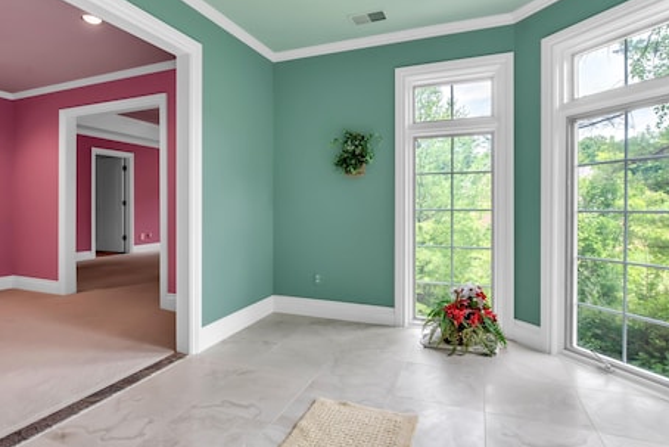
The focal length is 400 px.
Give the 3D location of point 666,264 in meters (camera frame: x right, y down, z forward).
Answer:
(2.06, 0.25, 2.60)

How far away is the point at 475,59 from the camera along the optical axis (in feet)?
11.4

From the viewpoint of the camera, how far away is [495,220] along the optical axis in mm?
3548

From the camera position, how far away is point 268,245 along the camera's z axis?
4179mm

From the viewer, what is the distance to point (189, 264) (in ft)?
9.95

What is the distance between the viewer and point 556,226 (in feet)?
10.3

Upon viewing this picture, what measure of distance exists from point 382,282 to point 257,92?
221 centimetres

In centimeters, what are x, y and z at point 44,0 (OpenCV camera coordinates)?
(-212, -163, 279)

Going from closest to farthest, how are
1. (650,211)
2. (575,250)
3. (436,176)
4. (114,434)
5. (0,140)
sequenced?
(114,434) → (650,211) → (575,250) → (436,176) → (0,140)

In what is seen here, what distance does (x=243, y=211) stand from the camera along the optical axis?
3.71 meters

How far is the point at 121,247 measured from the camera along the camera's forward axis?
29.2 ft

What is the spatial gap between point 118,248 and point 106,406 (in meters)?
7.55

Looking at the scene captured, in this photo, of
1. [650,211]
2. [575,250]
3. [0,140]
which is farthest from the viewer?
[0,140]

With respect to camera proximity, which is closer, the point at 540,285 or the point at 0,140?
the point at 540,285

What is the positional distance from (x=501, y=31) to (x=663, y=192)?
5.77 feet

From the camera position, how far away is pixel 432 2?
3.10m

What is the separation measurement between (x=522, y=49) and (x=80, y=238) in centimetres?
789

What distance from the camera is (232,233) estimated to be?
3.54 metres

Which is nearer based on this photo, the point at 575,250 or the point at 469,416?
the point at 469,416

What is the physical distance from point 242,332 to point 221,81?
219 cm

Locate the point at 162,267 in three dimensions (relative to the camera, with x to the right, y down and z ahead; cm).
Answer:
(-188, 47, 432)

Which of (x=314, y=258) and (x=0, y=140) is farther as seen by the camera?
(x=0, y=140)

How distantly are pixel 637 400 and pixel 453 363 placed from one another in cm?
105
